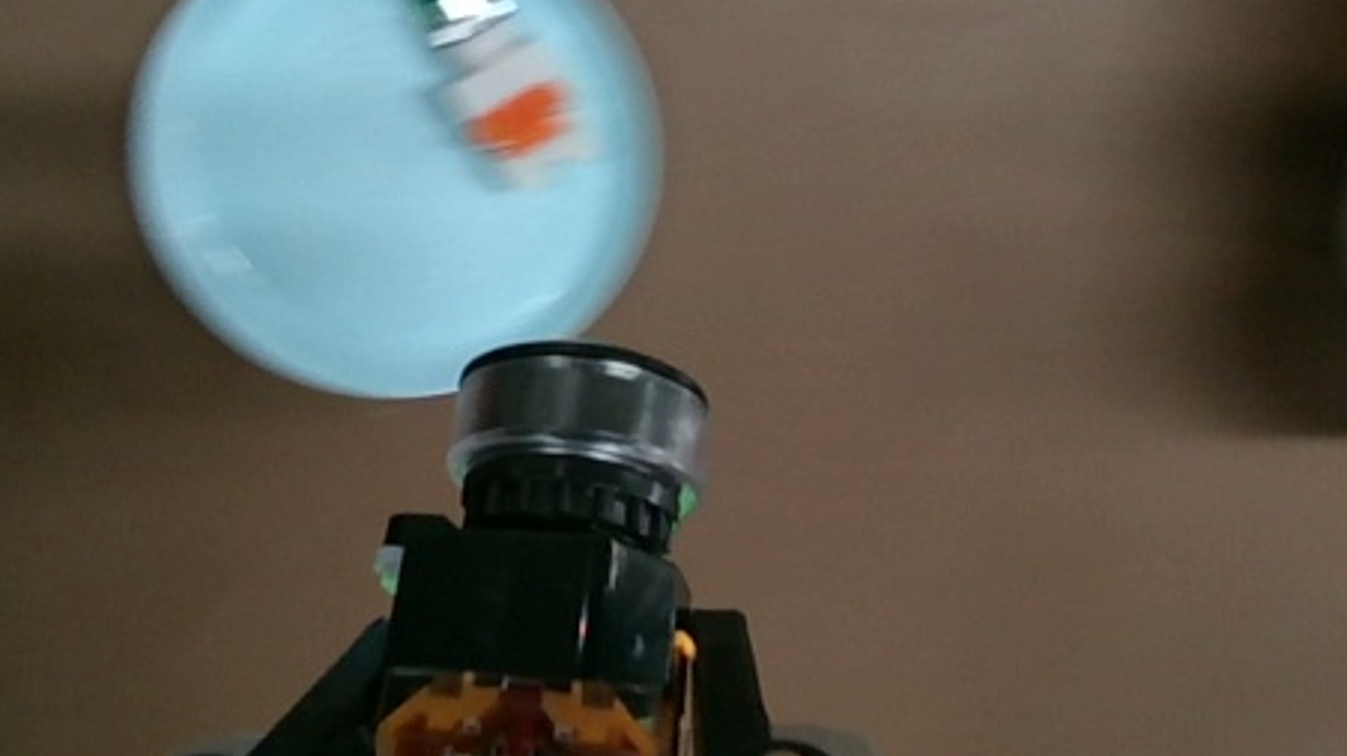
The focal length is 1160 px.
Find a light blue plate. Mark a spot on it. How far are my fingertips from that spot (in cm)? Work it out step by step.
Where the fingertips would meet: pixel (555, 674), depth ≈ 16.4 cm
Light blue plate: pixel (321, 210), depth ≈ 43.9 cm
Ahead = object depth - fingertip depth = 43.9 - 16.4 = 27.5 cm
Right of the fingertips ≈ -10.6 cm
Down from the fingertips ≈ -7.2 cm
Total distance = √(ahead² + right² + down²) = √(27.5² + (-10.6)² + (-7.2)²) = 30.3 cm
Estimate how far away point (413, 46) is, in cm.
42.7
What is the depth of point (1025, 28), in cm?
44.8
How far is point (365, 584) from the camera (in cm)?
48.9
